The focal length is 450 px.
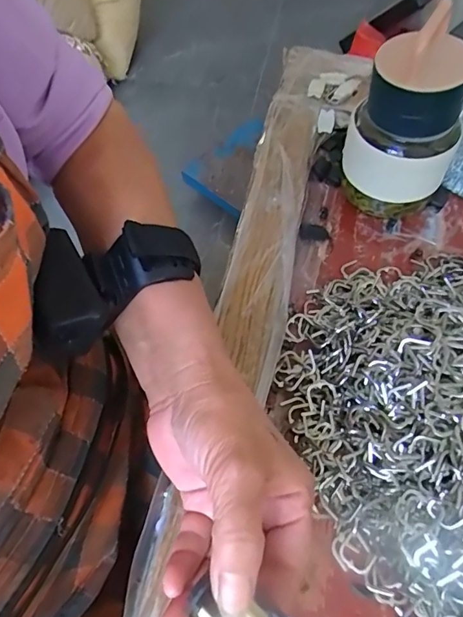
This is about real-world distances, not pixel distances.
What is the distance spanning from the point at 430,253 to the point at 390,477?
0.182m

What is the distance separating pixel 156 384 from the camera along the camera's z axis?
22.0 centimetres

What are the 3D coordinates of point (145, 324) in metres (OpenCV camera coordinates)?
(-0.044, 0.008, 0.230)

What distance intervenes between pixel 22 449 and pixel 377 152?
284 mm

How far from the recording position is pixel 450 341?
245 millimetres

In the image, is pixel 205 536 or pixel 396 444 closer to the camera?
pixel 205 536

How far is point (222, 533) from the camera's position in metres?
0.161

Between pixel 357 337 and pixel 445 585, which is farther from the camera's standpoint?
pixel 357 337

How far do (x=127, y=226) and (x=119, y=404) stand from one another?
0.162 m

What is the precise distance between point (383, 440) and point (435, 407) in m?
0.033

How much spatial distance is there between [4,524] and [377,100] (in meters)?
0.336

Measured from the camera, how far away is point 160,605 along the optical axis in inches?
8.48

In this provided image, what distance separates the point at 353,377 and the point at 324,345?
0.031m

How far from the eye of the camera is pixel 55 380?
274 millimetres

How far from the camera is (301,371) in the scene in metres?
0.287

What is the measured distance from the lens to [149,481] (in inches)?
15.20

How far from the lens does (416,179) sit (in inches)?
12.20

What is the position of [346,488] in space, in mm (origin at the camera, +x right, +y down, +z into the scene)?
(65, 101, 244)

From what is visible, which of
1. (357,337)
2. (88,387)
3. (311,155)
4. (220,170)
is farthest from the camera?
(220,170)

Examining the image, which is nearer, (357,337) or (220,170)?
(357,337)

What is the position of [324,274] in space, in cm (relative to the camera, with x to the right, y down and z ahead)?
(7.0, -2.6, 33.1)

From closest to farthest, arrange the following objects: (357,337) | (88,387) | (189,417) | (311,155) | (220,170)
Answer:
(189,417)
(357,337)
(88,387)
(311,155)
(220,170)

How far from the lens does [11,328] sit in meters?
0.174
